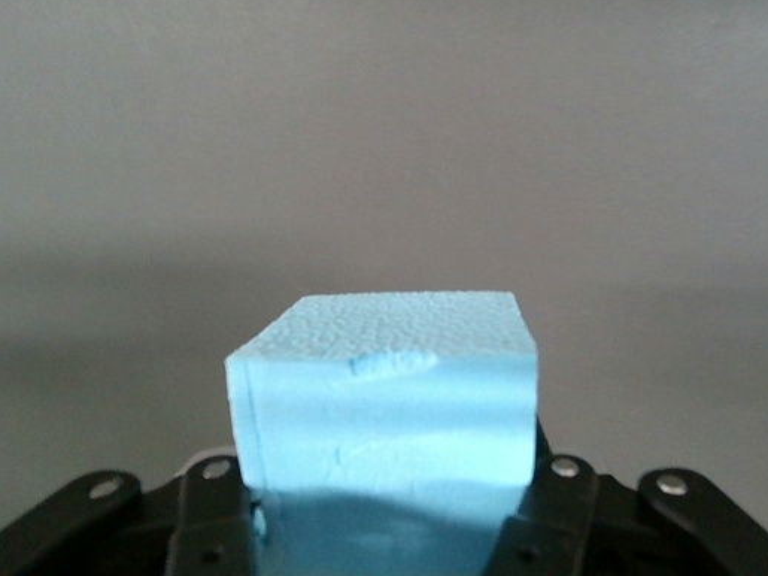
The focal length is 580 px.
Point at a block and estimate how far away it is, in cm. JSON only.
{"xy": [384, 408], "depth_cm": 10.1}
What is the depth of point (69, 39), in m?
0.436
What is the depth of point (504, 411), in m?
0.102
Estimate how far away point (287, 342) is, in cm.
11.2
